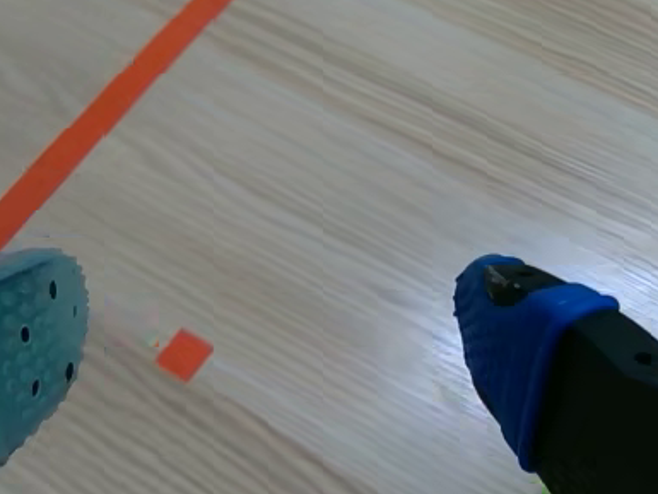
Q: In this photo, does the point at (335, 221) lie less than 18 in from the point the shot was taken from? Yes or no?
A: yes
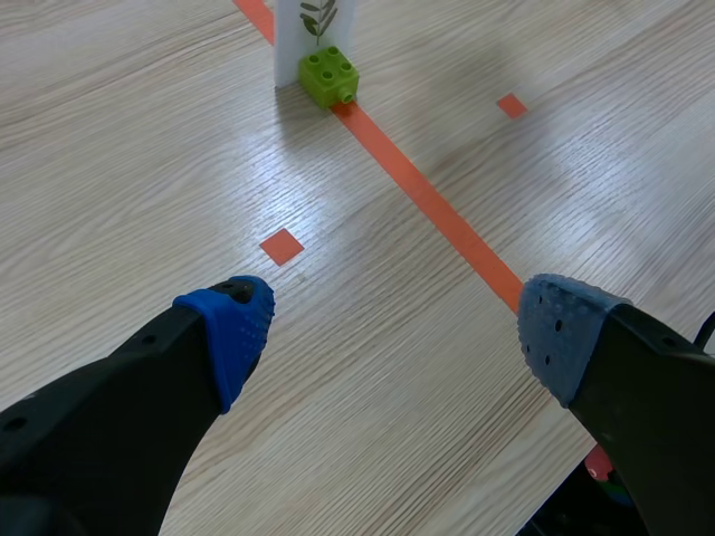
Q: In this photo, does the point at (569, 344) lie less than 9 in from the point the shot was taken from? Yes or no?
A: yes
